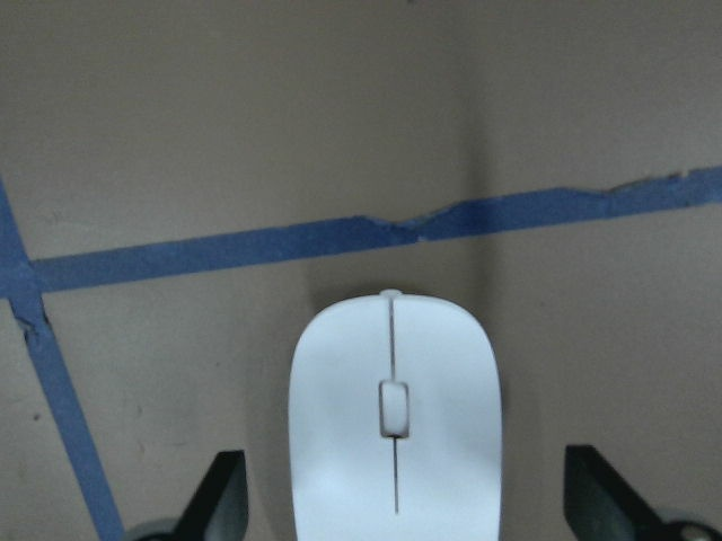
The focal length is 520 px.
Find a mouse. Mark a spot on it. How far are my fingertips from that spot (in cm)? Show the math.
Where the fingertips would meet: pixel (401, 459), depth ≈ 16.0 cm
Mouse: pixel (395, 393), depth ≈ 13.7 cm
Forward = object depth − fingertip depth = 13.7 − 16.0 = -2.3 cm
Right of the fingertips ≈ -0.3 cm
Down from the fingertips ≈ -2.5 cm
Straight-line distance = √(forward² + right² + down²) = √((-2.3)² + (-0.3)² + (-2.5)²) = 3.4 cm
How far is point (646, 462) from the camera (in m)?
0.165
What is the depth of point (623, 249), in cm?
14.4
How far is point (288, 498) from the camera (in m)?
0.174
